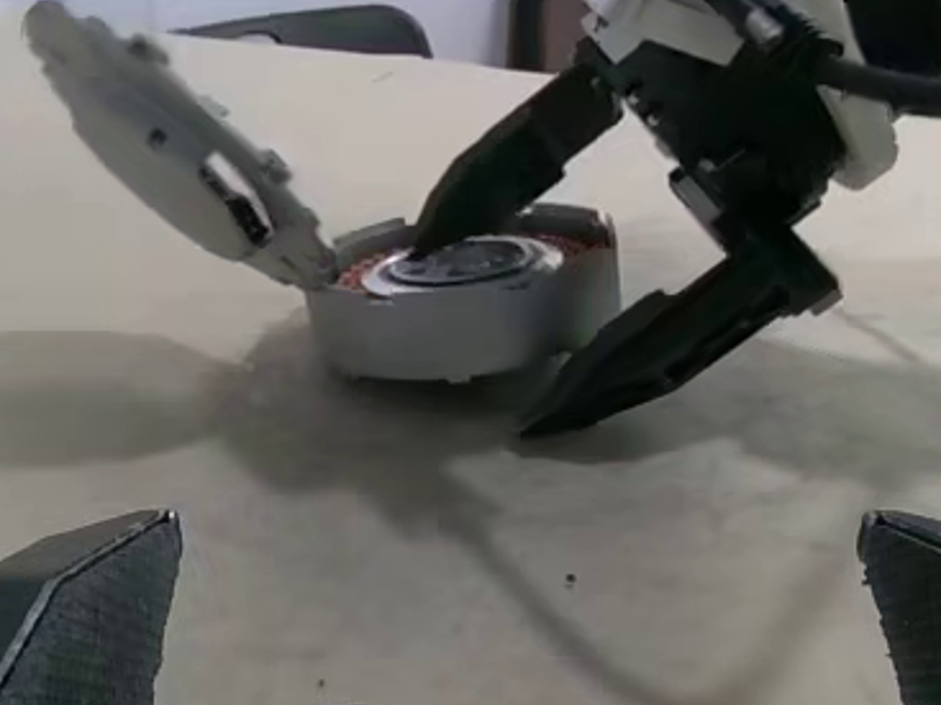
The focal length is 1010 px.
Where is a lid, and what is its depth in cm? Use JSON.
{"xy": [157, 134], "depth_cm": 22.1}
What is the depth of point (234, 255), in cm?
25.3
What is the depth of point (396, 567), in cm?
22.4
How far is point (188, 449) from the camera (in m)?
0.264
